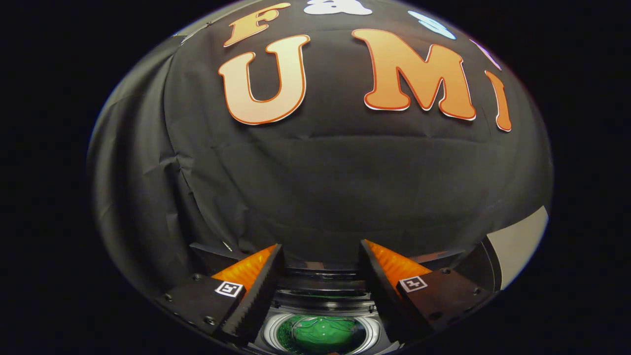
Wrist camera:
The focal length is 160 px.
- measured distance the surface at (235, 188) to the surface at (345, 198): 0.43 meters
- camera-to-surface at (432, 172) distance: 0.38 meters
- the surface at (336, 225) depth: 0.56 meters
- the surface at (235, 188) observed depth: 0.58 meters
- the surface at (249, 76) depth: 0.33 meters
